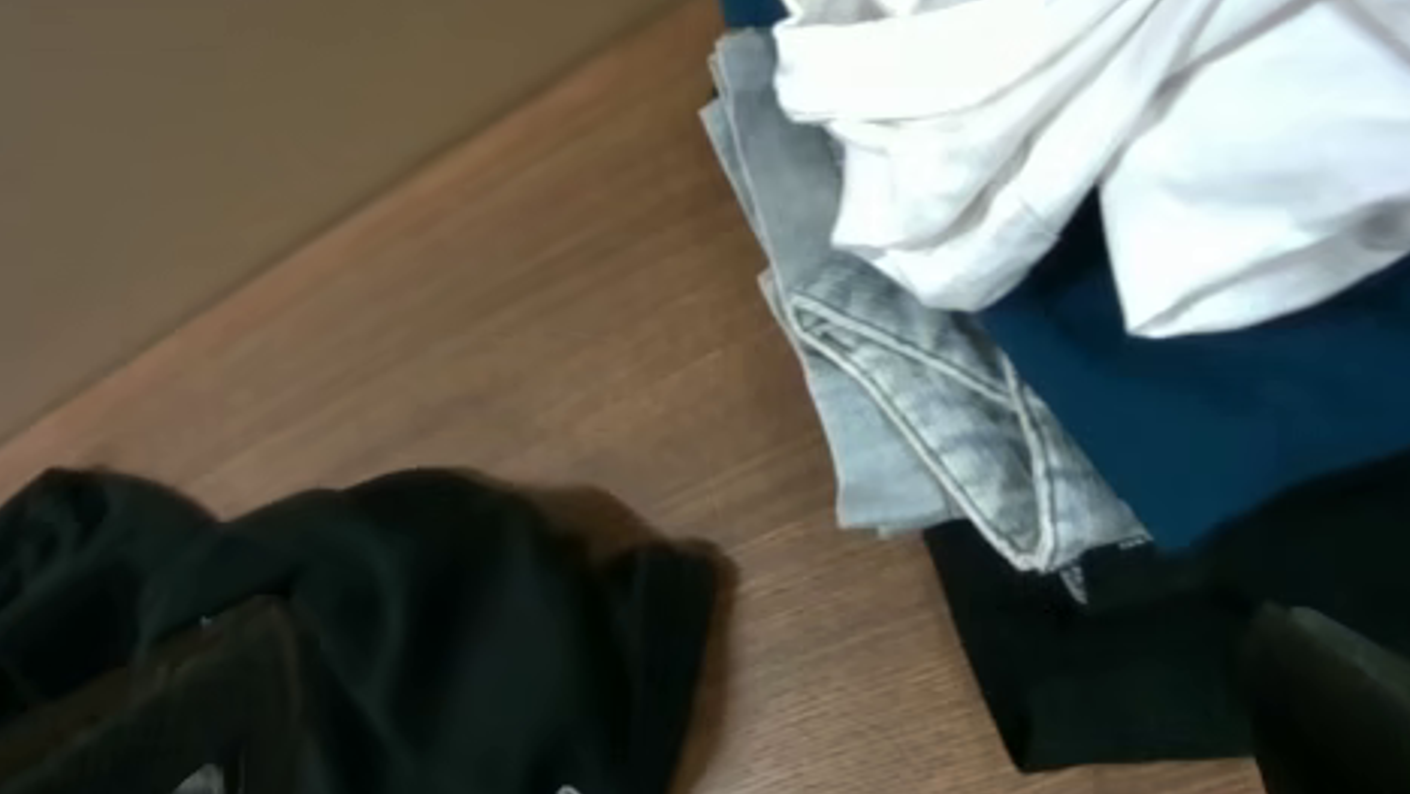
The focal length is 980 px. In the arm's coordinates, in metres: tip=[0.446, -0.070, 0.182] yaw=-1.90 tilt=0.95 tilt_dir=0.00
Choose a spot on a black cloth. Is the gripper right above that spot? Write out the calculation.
Black cloth: pixel (496, 653)
Where the gripper would land: (1075, 714)
Gap right in the image ~ -0.173 m
Gap up in the image ~ 0.018 m
Image right, in the arm's axes = (cos(yaw), sin(yaw)) = (cos(-1.90), sin(-1.90)) = (-0.323, -0.946)
Image up, in the arm's axes = (-sin(yaw), cos(yaw)) = (0.946, -0.323)
Move = gap right * image right + gap up * image up = -0.173 * (-0.323, -0.946) + 0.018 * (0.946, -0.323) = (0.073, 0.158) m
New position = tip + move = (0.446, -0.070) + (0.073, 0.158) = (0.519, 0.088) m
Distance to move = sqrt(0.073**2 + 0.158**2) = 0.174 m
Lined up (within 0.02 m)? 0.174 >= 0.02, so no
